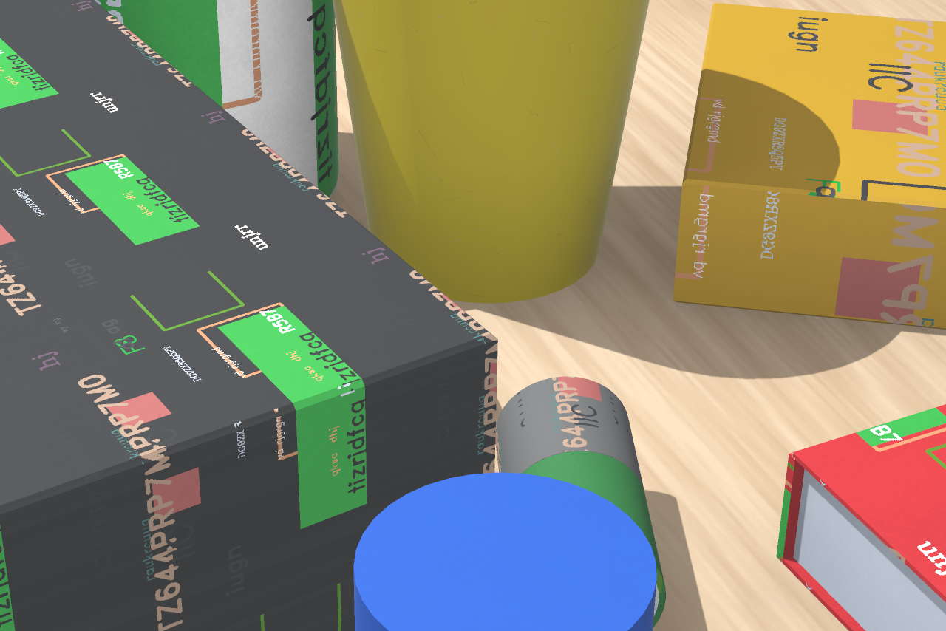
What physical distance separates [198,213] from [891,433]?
13.5cm

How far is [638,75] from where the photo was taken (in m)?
0.553

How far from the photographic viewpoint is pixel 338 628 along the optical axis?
0.306m

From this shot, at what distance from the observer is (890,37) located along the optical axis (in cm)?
50.1

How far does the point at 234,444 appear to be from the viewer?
0.910 ft

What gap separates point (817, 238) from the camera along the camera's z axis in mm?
441

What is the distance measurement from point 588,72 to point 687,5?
0.578 ft

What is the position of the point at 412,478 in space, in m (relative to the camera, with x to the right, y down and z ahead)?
(-0.009, 0.024, 0.300)

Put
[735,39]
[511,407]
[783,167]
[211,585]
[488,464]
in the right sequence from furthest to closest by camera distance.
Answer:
[735,39] > [783,167] > [511,407] > [488,464] > [211,585]

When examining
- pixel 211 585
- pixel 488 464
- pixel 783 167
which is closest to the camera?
pixel 211 585

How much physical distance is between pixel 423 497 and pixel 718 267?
9.72 inches

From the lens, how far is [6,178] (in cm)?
33.3

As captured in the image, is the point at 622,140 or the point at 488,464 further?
the point at 622,140

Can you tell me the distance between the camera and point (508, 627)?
0.638 feet

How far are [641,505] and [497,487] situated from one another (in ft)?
0.498

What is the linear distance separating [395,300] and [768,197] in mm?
155

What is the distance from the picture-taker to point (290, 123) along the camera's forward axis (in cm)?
45.9

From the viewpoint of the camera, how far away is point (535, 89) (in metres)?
0.420

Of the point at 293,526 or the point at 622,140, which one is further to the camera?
the point at 622,140

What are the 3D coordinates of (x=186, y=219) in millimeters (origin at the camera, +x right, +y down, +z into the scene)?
(-45, -15, 322)

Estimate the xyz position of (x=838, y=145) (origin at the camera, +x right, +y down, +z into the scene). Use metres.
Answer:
(0.081, -0.038, 0.453)
